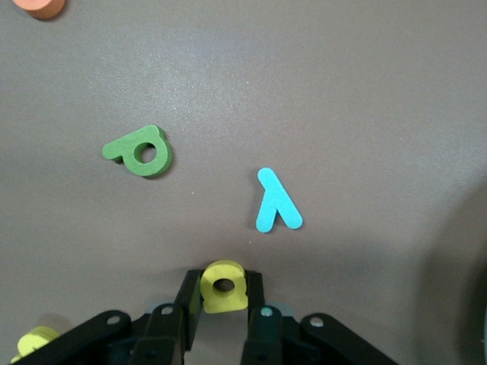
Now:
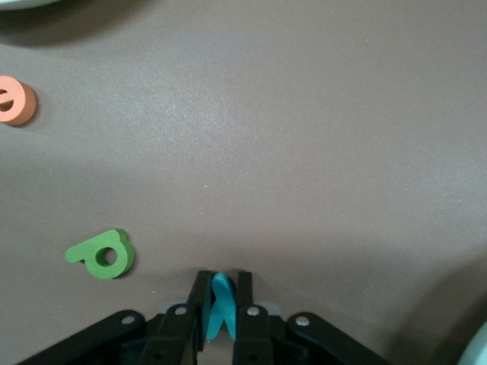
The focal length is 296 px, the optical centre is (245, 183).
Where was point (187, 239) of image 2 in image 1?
[228, 136]
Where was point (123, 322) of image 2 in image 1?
on the gripper
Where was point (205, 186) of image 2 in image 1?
[246, 81]
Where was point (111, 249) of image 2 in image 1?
[150, 145]
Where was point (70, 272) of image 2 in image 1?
[105, 174]
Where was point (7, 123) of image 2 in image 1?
[32, 17]
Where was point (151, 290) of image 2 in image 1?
[191, 190]
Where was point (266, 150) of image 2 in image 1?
[309, 42]
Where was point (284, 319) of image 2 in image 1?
on the gripper
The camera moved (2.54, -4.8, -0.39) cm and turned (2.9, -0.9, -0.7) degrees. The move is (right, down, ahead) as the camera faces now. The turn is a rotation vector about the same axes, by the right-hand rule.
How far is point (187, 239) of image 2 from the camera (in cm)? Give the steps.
Same point in image 1: (228, 136)
Lens distortion: small
Without the rotation = (228, 136) rotated by (-2.9, 0.9, 0.7) degrees = (233, 151)
Disparity in y = 151 - 239 = -88 px
Pixels from centre = 151 - 183 = -32 px
Depth = (focal length * move down - pixels from centre * move ahead) / disparity = (296 * (-4.8) - (-32) * (-0.39)) / (-88) = (-1420.8 - 12.48) / (-88) = -1433.28 / (-88) = 16.3 cm
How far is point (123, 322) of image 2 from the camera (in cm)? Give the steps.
Same point in image 1: it moves with the camera, so can't triangulate
Depth ≈ 10.9 cm
